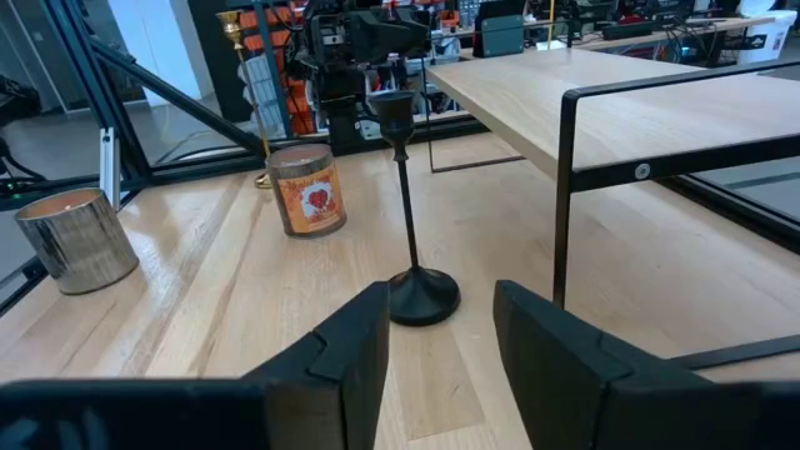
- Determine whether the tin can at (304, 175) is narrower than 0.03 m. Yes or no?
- no
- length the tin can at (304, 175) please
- 0.107 m
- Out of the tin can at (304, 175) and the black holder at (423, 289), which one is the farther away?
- the tin can
